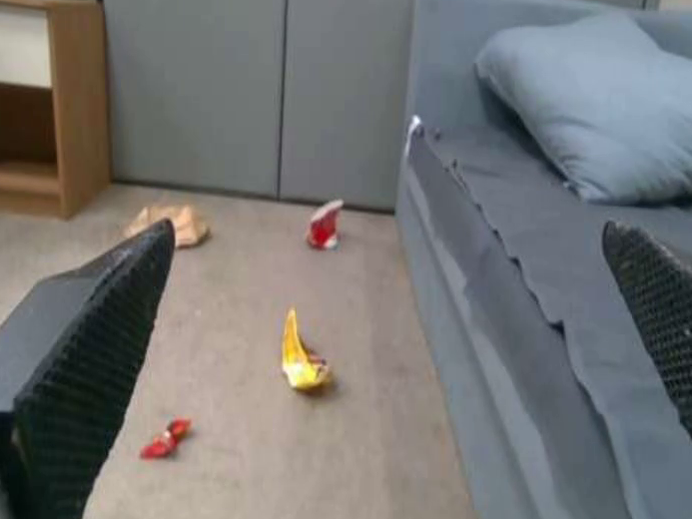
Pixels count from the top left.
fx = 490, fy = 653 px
- how far is the yellow wrapper at column 303, row 356 from the spot at pixel column 542, row 388 in real life
Options: 12 in | 6 in | 40 in | 21 in
- 21 in
- how far is the spot at pixel column 216, row 322 from the spot at pixel column 65, row 54 in real life
Options: 28 in | 42 in
- 28 in
- how far is the spot at pixel column 213, row 240 from the spot at pixel column 599, row 50 in real life
Options: 40 in | 76 in | 21 in
- 40 in
- how far is the spot at pixel column 433, row 42 from the spot at pixel column 447, row 167 in real life
Options: 23 in | 11 in | 3 in | 6 in
- 23 in
- I'd like the distance from the camera to the yellow wrapper at column 303, row 356.
Options: 36 in | 70 in | 254 in | 133 in
- 36 in
- What's farther from the viewpoint: the spot at pixel column 433, row 42 or the spot at pixel column 447, row 167?
Options: the spot at pixel column 447, row 167 | the spot at pixel column 433, row 42
- the spot at pixel column 433, row 42
- Depth comparison between the spot at pixel column 542, row 388 and the spot at pixel column 65, row 54: which is farther?
Options: the spot at pixel column 542, row 388 | the spot at pixel column 65, row 54
- the spot at pixel column 65, row 54
- Quick one: depth of the spot at pixel column 213, row 240?
Options: 98 in | 53 in | 15 in | 29 in
- 53 in
